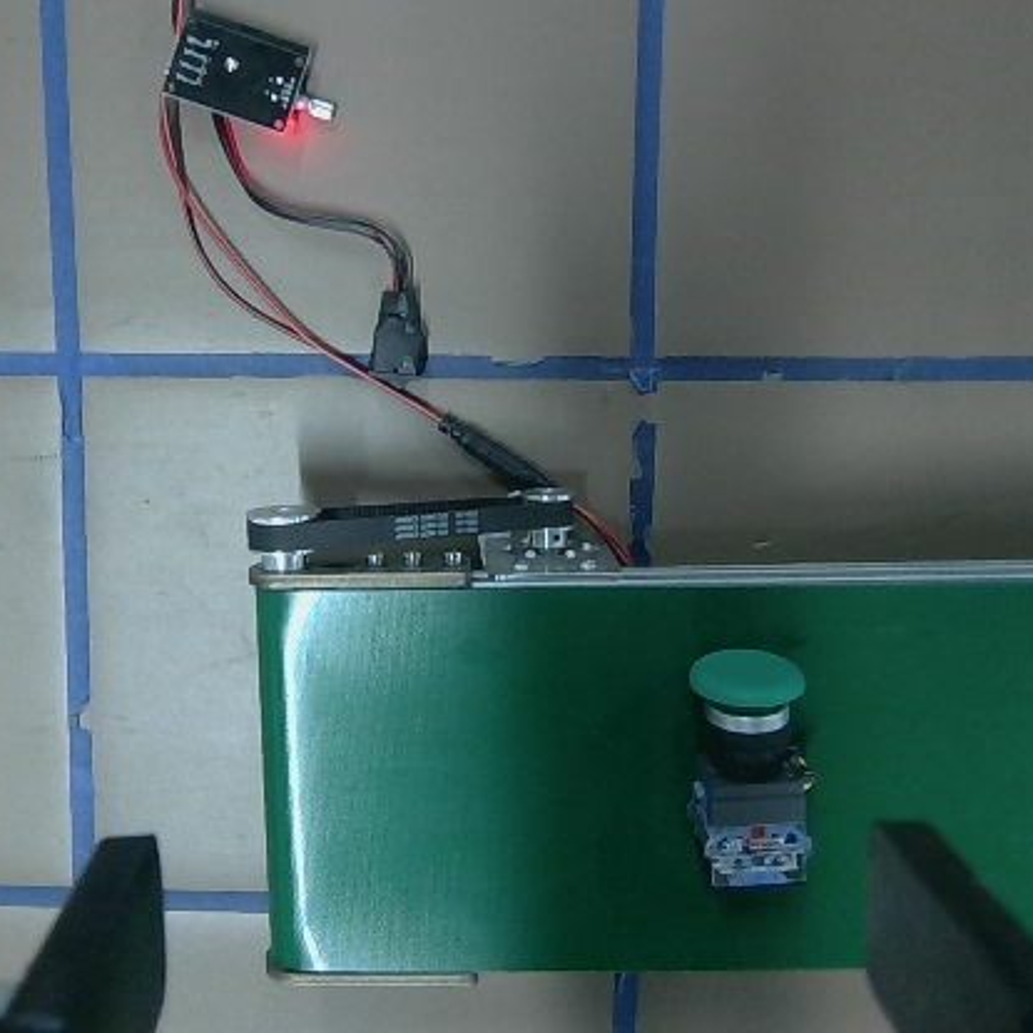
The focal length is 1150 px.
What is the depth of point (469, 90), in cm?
46.6
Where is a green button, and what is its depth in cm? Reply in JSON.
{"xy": [738, 678], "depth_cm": 40.7}
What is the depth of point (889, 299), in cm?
47.2
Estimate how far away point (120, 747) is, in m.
0.506
